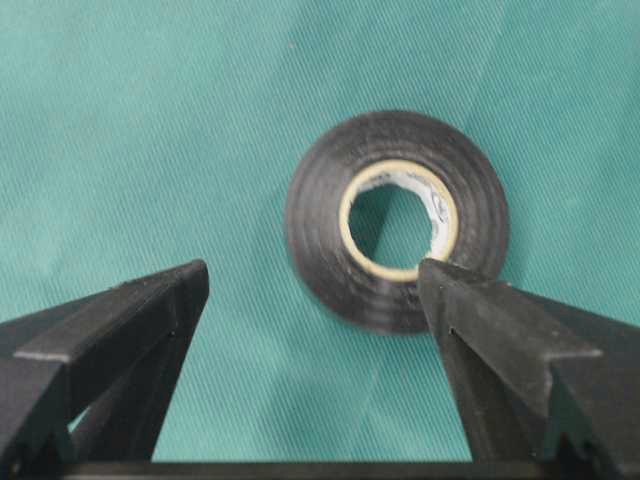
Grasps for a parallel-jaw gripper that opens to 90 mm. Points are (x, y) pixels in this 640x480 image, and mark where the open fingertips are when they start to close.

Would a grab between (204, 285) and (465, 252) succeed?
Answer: No

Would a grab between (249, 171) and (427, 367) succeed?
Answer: Yes

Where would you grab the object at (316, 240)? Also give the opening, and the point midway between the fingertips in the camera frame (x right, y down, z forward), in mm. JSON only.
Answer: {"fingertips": [[363, 95], [416, 366]], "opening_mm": 90, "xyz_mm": [24, -7, 210]}

